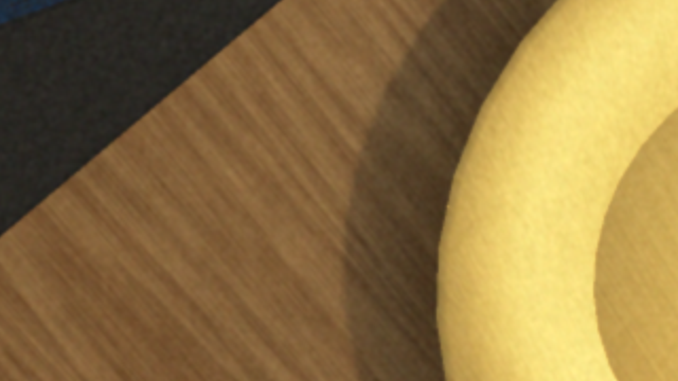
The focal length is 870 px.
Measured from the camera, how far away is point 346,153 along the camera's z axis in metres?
0.259

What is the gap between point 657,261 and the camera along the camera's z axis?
10.49 inches

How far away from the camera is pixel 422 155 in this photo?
0.261m

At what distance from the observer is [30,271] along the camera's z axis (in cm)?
25.4

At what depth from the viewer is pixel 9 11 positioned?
100.9 cm

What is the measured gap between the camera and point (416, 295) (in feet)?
0.870

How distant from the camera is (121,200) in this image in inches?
10.01

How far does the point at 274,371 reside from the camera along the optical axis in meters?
0.264

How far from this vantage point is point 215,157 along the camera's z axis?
0.255m
